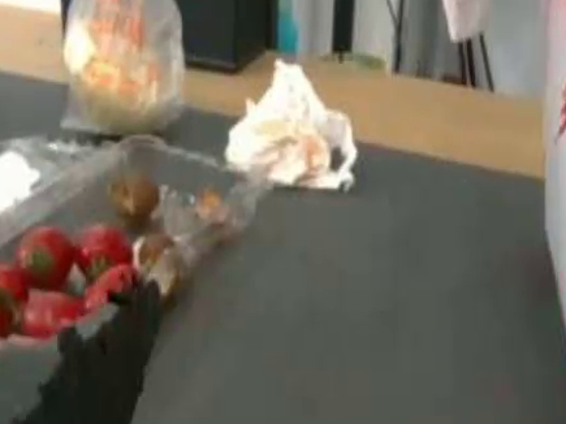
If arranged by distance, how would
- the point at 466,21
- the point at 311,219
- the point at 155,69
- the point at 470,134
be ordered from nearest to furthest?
the point at 466,21 → the point at 311,219 → the point at 155,69 → the point at 470,134

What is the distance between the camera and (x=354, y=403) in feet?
0.93

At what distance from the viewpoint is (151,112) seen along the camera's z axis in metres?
0.52

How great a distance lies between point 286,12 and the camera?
44.35 inches

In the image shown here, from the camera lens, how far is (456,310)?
35.1 centimetres

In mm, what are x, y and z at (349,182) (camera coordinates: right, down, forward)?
(51, -16, 478)

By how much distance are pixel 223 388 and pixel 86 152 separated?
22.2cm

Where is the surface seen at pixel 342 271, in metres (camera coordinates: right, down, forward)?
(0.037, 0.027, 0.381)

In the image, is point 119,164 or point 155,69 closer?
point 119,164

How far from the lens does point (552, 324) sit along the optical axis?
0.34 m

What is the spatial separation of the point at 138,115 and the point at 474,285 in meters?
0.28

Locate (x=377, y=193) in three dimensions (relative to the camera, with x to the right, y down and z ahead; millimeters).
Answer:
(73, -10, 480)

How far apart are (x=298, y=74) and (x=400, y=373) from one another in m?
0.24

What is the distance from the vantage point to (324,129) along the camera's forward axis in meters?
0.49

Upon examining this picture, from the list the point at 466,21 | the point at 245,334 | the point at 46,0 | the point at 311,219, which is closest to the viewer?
the point at 466,21

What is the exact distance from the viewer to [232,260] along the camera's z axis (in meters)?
0.38

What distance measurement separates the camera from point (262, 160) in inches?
18.81

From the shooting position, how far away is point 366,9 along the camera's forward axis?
1.91 metres

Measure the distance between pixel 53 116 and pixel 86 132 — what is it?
1.96 inches

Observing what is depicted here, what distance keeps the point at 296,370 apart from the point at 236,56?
485 mm

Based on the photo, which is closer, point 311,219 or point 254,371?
point 254,371

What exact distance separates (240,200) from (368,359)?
5.10 inches

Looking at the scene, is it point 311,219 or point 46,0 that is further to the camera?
point 46,0
